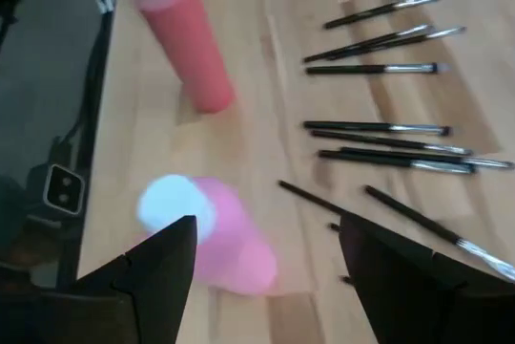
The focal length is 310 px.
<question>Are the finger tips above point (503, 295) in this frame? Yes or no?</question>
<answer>yes</answer>
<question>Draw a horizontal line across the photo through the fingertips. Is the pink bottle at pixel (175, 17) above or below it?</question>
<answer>above</answer>
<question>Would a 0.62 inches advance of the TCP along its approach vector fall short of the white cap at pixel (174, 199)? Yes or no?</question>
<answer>yes</answer>
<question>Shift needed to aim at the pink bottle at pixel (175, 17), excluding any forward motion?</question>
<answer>left by 2.6 inches, then up by 3.3 inches</answer>
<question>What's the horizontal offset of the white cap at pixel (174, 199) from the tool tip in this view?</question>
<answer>left by 1.7 inches</answer>
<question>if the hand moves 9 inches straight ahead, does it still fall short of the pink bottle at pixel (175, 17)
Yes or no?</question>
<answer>no</answer>
